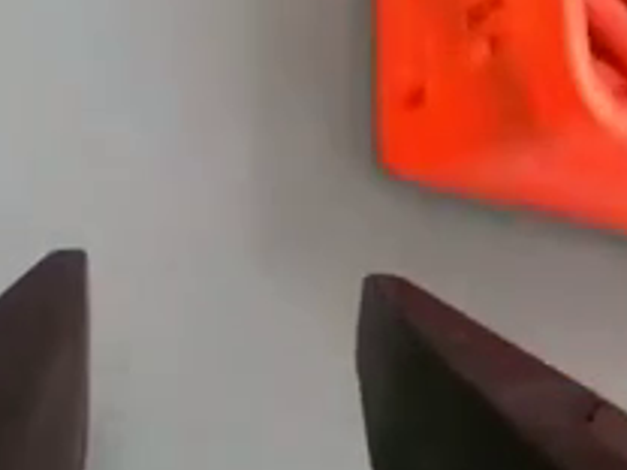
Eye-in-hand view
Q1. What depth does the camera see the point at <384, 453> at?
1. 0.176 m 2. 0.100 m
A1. 2

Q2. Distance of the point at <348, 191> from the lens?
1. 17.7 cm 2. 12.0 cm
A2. 1

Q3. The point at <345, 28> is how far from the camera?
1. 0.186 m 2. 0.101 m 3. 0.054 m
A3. 1

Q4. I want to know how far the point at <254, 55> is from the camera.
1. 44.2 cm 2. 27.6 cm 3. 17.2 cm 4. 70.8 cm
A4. 3

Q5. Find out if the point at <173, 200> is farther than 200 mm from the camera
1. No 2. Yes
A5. 1

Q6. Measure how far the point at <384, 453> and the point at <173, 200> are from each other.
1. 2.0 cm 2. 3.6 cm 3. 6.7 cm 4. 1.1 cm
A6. 3

